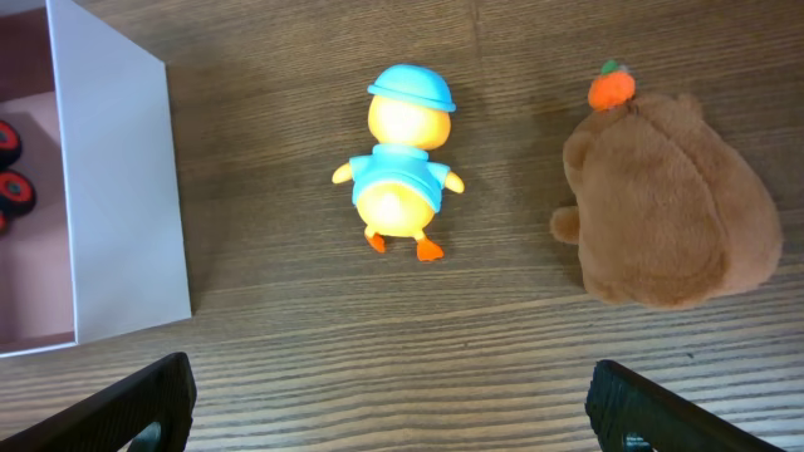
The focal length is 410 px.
**Question:** Which way should the wrist shift in the image, left or right, to go from hovering above the duck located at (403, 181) to hovering above the brown plush toy?
**Answer:** right

**Question:** In the camera view, does sliding the brown plush toy away from the blue hat mean moving it right or left?
**Answer:** right

**Question:** Suppose the wrist-camera picture is spun 180 degrees. Of the blue hat or the brown plush toy, which ends up closer to the image's top?
**Answer:** the brown plush toy

**Question:** Once the picture is rotated 180 degrees, which would have the larger top-origin y pixel value, the blue hat or the brown plush toy?
**Answer:** the blue hat

**Question:** For a close-range photo scan at the same distance, which of the blue hat or the brown plush toy would take more shots to cover completely?
**Answer:** the brown plush toy

